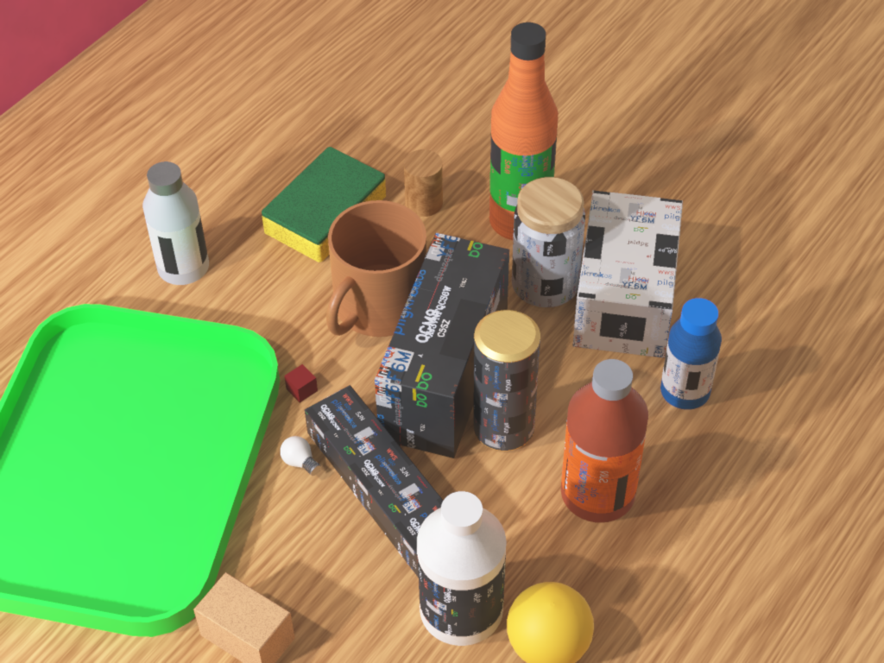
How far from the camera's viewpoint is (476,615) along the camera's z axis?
47.15 inches

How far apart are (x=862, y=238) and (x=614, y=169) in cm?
24.9

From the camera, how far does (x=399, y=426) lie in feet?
4.359

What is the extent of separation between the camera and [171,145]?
1581 mm

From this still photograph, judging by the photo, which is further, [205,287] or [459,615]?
[205,287]

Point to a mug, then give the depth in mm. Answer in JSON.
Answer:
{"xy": [373, 249], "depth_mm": 1456}

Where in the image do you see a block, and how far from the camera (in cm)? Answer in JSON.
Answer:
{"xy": [300, 383], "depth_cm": 136.8}

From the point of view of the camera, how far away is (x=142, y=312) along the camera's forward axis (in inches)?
55.69

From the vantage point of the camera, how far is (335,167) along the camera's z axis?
4.975ft

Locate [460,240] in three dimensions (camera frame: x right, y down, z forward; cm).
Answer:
(1.6, -8.0, 137.8)

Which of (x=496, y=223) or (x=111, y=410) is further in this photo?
(x=496, y=223)

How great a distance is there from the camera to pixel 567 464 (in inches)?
49.93

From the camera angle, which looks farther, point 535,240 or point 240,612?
point 535,240

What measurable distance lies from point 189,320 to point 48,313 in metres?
0.141

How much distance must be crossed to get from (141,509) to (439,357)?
28.0 centimetres

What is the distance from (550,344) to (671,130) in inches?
11.99

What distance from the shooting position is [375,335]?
1.424 meters

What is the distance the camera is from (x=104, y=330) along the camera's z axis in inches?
56.26

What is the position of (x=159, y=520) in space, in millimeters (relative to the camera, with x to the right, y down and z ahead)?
(-235, 157, 1302)
